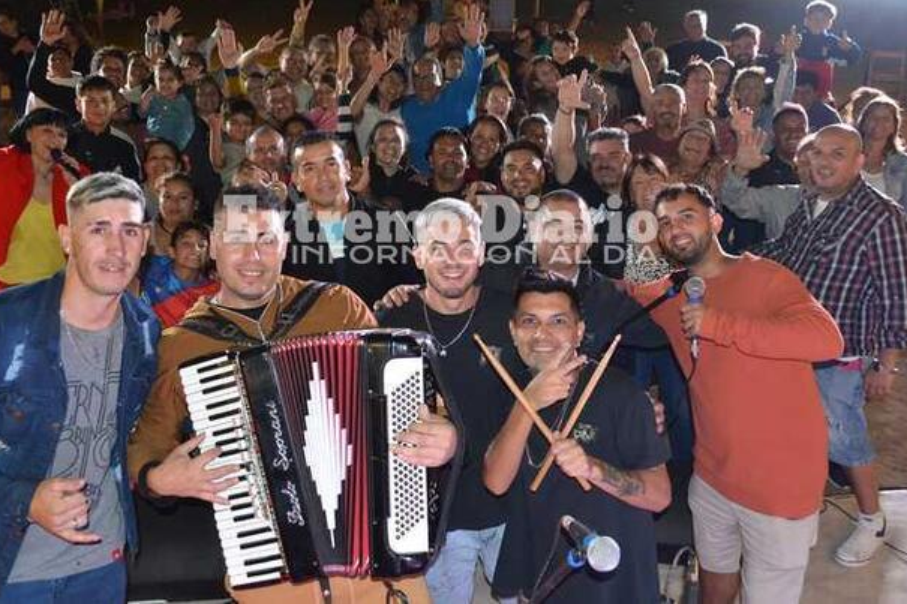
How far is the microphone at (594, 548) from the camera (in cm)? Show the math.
Opposite edges: (559, 525), (621, 558)
Physical size parallel to the image plane ≈ 20.5 cm
Size in pixels = √((621 − 559)² + (558 − 525)²) = 70 px
Focal length ≈ 830 px
Depth = focal length × physical size ÷ size in pixels = 830 × 20.5 ÷ 70 = 243.1 cm
